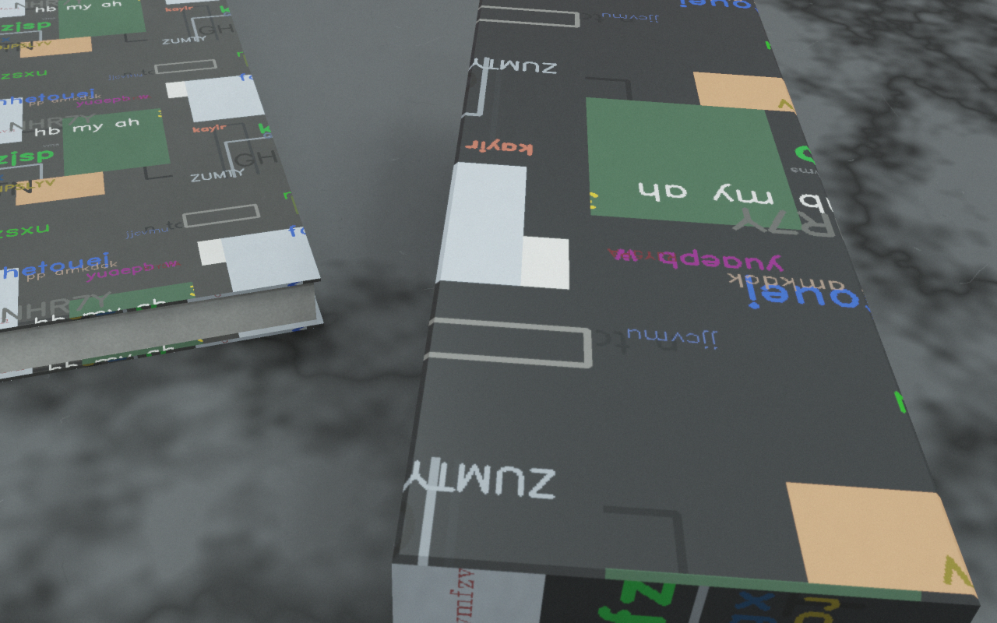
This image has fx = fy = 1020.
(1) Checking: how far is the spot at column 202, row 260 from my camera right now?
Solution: Approximately 25.6 cm.
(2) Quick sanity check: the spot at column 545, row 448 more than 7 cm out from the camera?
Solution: Yes.
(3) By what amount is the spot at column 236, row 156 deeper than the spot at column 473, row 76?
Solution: My estimate is 7.8 cm.
